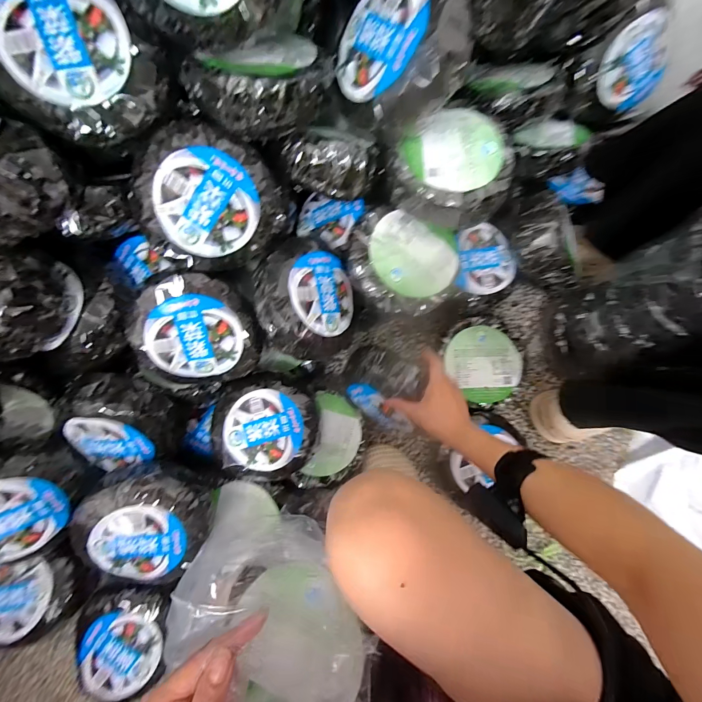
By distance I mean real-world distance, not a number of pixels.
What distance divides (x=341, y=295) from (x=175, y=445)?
0.378 m

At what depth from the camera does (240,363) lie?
522 millimetres

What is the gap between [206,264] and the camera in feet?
1.569

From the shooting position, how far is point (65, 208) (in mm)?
421

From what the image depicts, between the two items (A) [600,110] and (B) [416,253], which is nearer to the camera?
(B) [416,253]

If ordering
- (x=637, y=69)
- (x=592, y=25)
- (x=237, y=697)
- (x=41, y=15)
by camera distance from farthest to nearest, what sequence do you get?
(x=637, y=69)
(x=592, y=25)
(x=41, y=15)
(x=237, y=697)

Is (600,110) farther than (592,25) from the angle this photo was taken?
Yes

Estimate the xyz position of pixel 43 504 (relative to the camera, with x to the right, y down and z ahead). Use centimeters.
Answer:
(-46.1, 23.1, 50.1)

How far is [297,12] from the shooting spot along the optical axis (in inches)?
19.35

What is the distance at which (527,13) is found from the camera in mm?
451

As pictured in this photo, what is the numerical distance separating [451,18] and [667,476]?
905 millimetres

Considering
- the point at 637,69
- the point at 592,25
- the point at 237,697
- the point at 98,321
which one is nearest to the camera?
the point at 237,697

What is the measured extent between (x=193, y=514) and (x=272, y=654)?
25.1 centimetres

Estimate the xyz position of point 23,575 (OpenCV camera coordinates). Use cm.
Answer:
(-57.5, 39.4, 58.5)

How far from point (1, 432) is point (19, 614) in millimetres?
353

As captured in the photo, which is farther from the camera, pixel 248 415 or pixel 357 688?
pixel 248 415

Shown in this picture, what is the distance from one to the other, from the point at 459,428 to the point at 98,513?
0.538 m

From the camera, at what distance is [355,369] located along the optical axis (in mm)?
561

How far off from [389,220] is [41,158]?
1.491ft

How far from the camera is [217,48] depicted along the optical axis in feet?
1.270

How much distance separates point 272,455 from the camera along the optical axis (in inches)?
21.63

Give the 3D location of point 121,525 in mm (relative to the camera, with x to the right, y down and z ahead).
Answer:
(-345, 262, 501)

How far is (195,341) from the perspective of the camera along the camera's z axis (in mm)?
492
